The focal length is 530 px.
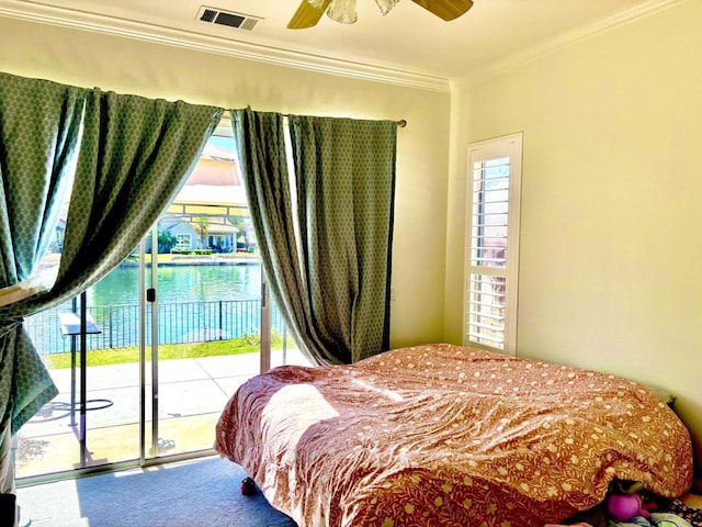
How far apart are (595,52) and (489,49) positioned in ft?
2.06

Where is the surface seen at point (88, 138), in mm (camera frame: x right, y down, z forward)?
(-1372, -650, 2750)

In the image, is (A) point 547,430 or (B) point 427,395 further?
(B) point 427,395

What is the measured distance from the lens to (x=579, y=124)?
9.83 ft

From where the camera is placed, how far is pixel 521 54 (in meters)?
3.30

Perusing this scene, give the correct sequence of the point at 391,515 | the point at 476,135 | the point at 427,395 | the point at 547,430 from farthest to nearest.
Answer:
the point at 476,135, the point at 427,395, the point at 547,430, the point at 391,515

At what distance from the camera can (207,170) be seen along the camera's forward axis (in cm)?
327

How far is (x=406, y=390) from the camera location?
2.74 metres

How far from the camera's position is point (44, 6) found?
2670 millimetres

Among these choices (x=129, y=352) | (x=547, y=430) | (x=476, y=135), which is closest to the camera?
(x=547, y=430)

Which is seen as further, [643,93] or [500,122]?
[500,122]

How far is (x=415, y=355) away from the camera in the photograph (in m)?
3.34

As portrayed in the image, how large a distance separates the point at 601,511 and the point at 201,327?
94.0 inches

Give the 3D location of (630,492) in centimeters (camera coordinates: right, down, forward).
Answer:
(108, 88, 204)

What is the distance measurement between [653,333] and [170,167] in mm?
2692

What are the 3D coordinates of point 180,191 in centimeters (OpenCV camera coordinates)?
(-101, -42, 311)

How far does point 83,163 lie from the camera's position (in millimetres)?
2760

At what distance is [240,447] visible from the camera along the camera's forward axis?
2.71 meters

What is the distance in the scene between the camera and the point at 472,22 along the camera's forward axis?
112 inches

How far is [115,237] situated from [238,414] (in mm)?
1146

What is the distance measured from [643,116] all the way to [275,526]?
8.98 ft

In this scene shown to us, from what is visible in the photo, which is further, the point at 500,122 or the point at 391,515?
the point at 500,122

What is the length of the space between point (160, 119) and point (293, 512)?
2119 millimetres
